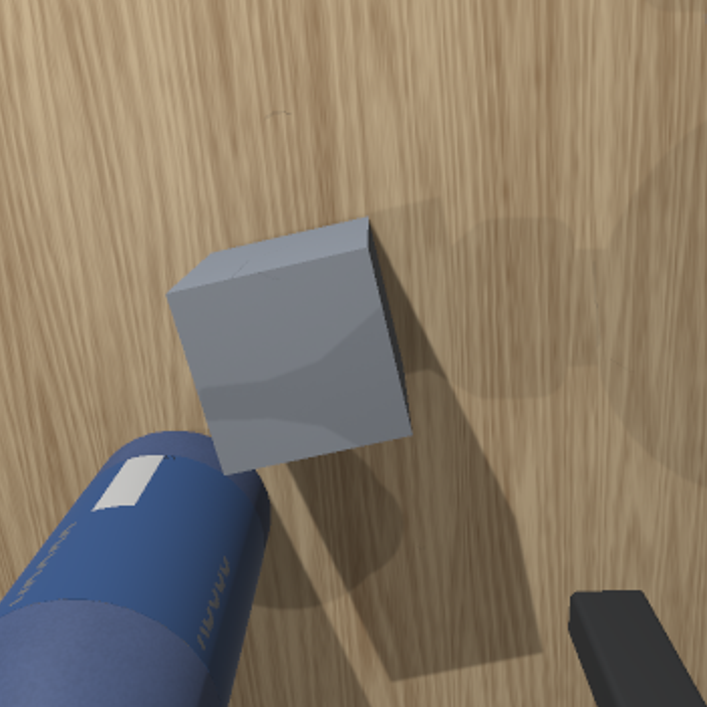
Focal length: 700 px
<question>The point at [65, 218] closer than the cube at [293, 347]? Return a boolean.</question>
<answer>False</answer>
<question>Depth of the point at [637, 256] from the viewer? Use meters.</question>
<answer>0.187</answer>
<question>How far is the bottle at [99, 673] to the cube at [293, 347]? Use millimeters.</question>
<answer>69</answer>
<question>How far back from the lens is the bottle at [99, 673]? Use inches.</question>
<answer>5.0</answer>
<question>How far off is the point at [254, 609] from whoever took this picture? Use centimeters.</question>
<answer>22.8</answer>
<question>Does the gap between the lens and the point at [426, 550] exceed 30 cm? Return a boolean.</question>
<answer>False</answer>
